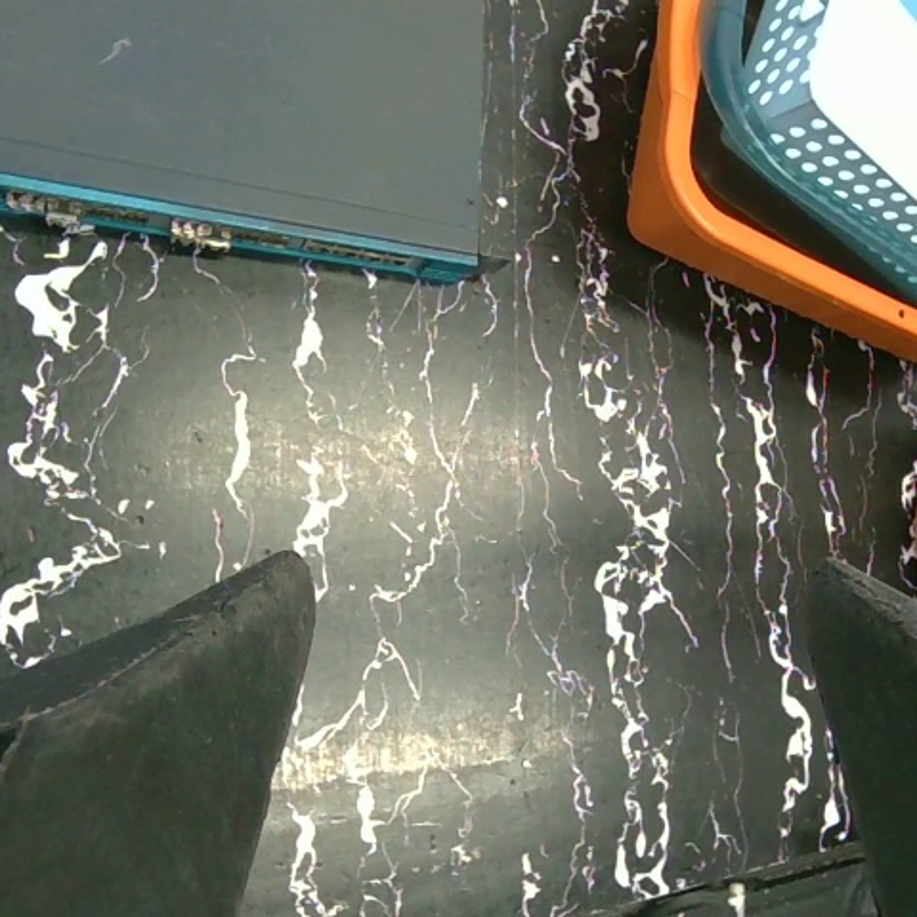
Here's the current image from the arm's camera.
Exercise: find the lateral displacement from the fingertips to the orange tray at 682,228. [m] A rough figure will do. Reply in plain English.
To line the gripper up with the orange tray at 682,228, it needs to move 0.07 meters to the right.
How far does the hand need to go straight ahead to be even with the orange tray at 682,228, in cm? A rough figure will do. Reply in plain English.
Looking down the gripper's axis, the fingertips are behind the orange tray at 682,228 by 34 centimeters.
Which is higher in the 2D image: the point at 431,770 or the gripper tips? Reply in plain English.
In the 2D image, the gripper tips appear higher than the point at 431,770.
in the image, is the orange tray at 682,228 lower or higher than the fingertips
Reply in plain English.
The orange tray at 682,228 is higher in the image.
